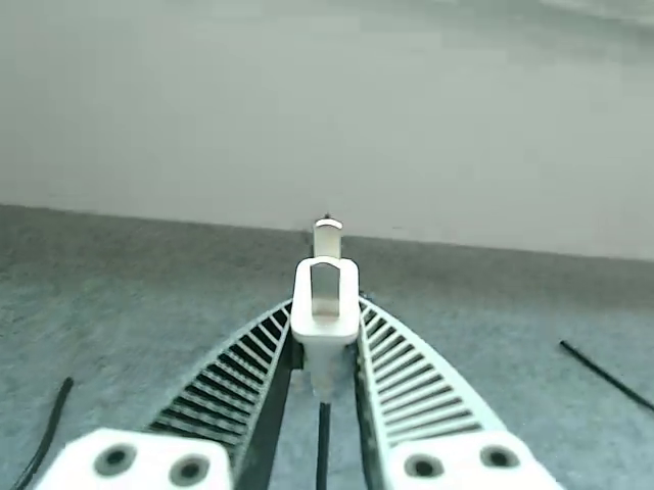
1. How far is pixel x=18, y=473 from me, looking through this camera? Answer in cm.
21.9
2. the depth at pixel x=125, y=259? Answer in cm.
38.6
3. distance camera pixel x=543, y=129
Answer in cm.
46.5
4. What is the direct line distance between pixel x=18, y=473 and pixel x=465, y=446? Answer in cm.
23.6
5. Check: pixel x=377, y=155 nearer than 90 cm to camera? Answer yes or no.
Yes
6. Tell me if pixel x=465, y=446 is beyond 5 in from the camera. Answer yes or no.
No
